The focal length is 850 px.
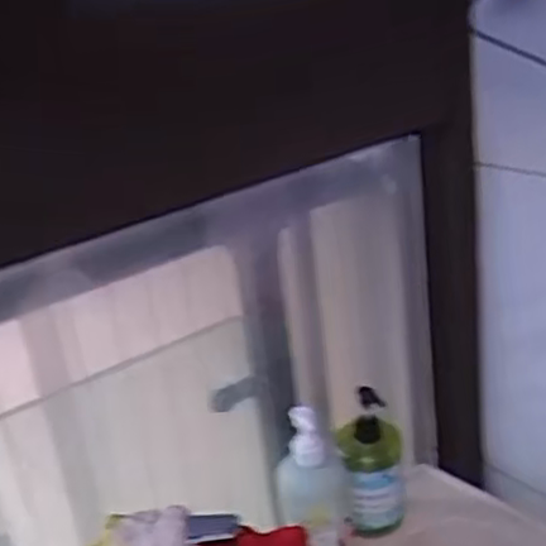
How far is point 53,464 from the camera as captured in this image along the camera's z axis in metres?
0.929

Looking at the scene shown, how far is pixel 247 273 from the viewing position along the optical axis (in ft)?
3.109

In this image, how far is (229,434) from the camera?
1.018m

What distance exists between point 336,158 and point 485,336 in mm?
309

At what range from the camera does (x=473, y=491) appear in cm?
97.0

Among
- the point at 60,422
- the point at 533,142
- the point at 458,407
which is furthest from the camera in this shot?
the point at 458,407

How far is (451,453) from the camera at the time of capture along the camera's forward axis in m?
1.055

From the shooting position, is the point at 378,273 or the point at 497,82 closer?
the point at 497,82

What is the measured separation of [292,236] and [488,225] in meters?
0.222

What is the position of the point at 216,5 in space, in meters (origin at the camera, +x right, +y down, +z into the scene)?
(-0.053, -0.250, 0.817)

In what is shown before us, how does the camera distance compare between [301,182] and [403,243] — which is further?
[403,243]

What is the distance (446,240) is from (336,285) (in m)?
0.137

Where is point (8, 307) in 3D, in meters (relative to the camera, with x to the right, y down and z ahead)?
(-0.241, 0.032, 0.780)

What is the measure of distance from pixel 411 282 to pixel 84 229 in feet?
1.460

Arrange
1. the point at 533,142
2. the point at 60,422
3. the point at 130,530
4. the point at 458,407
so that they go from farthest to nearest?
1. the point at 458,407
2. the point at 60,422
3. the point at 533,142
4. the point at 130,530

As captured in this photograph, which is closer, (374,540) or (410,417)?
(374,540)

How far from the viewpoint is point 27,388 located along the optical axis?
880 millimetres

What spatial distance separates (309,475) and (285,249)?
0.826ft

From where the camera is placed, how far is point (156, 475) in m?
0.993

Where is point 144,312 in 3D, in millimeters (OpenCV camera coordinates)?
(-136, 43, 909)

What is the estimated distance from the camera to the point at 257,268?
94.8 centimetres

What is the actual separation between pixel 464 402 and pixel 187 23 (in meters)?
0.556

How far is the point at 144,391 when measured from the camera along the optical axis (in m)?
0.961
